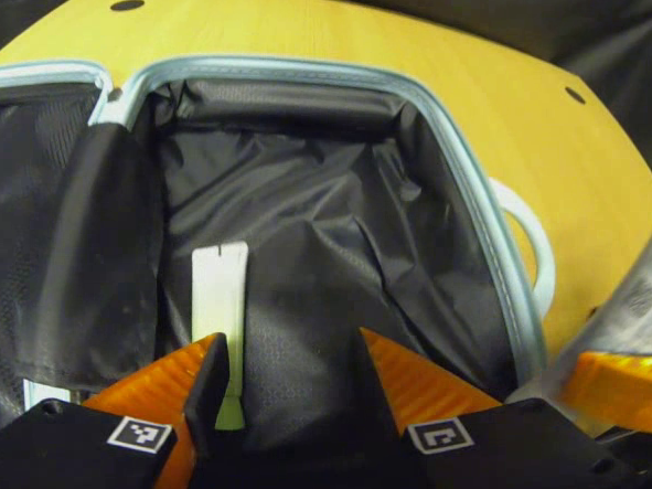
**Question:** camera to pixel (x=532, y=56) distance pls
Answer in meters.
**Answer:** It's roughly 0.580 m from the lens.

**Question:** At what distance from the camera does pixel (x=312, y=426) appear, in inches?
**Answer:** The depth is 6.7 in.

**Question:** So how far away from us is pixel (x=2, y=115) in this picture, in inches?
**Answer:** It's about 6.7 in away.

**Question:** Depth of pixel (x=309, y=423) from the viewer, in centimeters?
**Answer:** 17.1 cm or so.

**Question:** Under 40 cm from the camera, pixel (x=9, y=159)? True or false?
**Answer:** True.

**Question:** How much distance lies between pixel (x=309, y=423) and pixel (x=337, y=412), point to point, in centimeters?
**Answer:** I'd say 1.7 cm.

